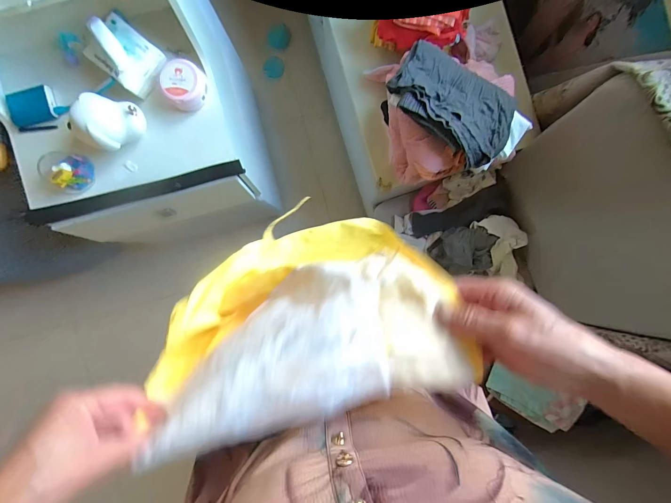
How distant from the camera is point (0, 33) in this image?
0.691 m

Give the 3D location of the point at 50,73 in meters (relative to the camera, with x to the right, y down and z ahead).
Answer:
(-0.755, -0.472, 0.785)

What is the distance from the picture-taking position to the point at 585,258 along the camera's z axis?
0.864m

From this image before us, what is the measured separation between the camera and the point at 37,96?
2.251ft

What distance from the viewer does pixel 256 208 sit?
1.449 m

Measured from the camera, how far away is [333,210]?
1333 millimetres

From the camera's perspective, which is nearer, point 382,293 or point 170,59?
point 382,293

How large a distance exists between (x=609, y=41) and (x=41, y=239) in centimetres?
193.6

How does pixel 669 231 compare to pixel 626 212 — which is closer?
pixel 669 231

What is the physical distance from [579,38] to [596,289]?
0.693m

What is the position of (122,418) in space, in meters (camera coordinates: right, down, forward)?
(-0.200, 0.157, 0.278)

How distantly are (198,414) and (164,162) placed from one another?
669 millimetres

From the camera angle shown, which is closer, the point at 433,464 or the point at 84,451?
the point at 433,464

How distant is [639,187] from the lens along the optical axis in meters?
0.654

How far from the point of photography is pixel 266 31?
4.322 feet

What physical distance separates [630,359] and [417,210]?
0.832 m

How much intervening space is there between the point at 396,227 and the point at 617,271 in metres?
0.592

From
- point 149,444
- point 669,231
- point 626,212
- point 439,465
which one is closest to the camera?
point 439,465

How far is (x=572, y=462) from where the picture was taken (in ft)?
2.793

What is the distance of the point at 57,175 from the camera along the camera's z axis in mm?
667

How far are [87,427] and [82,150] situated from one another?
0.759 m

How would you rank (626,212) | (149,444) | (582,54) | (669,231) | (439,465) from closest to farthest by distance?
(439,465)
(149,444)
(669,231)
(626,212)
(582,54)

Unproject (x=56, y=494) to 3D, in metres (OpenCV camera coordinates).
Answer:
(-0.202, 0.176, 0.215)
